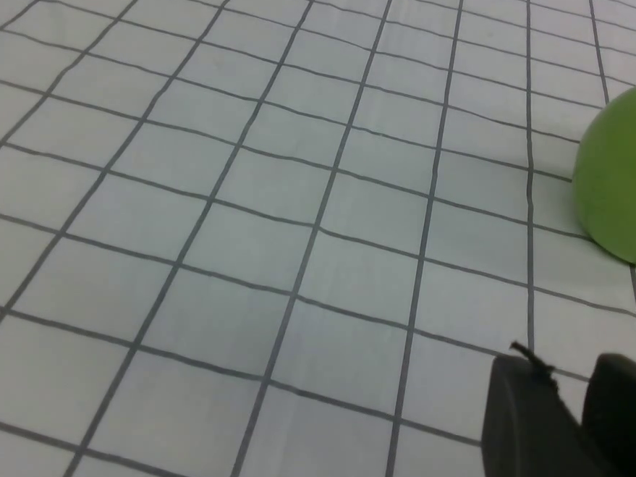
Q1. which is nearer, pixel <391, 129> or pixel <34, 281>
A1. Pixel <34, 281>.

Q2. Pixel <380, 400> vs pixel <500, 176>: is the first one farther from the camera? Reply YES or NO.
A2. NO.

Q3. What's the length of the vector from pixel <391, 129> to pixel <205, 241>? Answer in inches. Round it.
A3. 5 in.

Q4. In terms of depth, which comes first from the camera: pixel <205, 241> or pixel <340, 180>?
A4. Pixel <205, 241>.

